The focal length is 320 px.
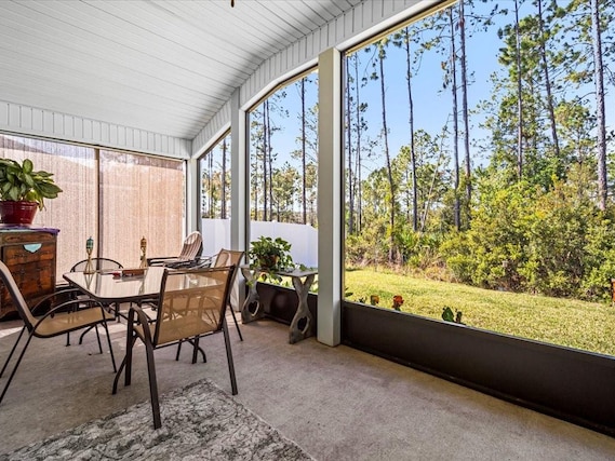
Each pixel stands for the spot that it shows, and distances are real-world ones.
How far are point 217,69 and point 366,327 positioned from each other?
339 cm

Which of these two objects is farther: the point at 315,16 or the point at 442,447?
the point at 315,16

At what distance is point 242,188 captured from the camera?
166 inches

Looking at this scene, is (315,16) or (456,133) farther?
(315,16)

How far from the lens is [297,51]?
3370 mm

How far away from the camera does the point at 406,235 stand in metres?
2.81

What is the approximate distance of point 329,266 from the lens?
3101 millimetres

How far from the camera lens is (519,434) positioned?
1.78 meters

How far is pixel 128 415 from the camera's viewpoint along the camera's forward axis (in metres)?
1.89

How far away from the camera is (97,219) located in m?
4.62

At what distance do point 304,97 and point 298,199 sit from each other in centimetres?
117

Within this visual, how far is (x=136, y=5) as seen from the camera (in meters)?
2.71

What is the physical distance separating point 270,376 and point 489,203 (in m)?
2.07

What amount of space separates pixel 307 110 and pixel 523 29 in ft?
6.77

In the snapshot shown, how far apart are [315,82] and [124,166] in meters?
3.28

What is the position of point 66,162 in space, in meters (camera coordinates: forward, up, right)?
(4.35, 0.94, -3.33)

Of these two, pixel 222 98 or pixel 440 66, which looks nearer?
pixel 440 66

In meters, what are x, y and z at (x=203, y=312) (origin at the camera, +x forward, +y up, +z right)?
(2.03, -0.53, -0.66)

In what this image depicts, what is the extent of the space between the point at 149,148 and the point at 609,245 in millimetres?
5482

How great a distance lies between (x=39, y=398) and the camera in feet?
6.80

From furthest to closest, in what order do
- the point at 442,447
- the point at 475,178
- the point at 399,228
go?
the point at 399,228, the point at 475,178, the point at 442,447

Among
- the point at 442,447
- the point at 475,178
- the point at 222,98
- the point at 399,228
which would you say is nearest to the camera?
the point at 442,447

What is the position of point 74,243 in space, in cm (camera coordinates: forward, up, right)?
(440, -18, -326)
